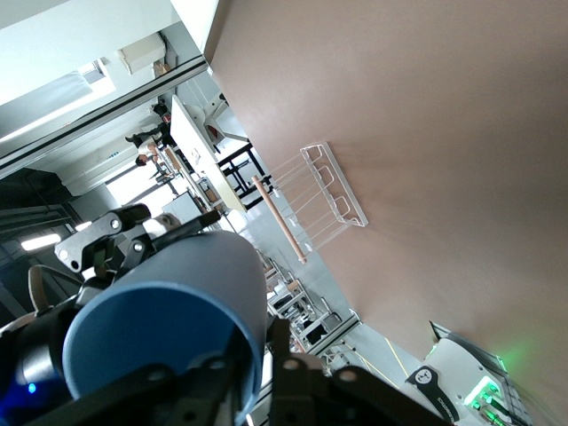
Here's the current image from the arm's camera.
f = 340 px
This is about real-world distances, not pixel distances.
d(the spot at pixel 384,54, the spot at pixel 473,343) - 633 mm.
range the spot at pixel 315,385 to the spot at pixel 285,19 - 674 mm.
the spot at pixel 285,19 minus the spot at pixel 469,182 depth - 148 mm.
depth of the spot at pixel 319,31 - 577 mm.
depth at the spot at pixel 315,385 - 112 mm.
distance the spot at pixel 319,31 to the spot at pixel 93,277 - 522 mm.
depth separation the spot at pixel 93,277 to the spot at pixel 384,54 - 234 mm.
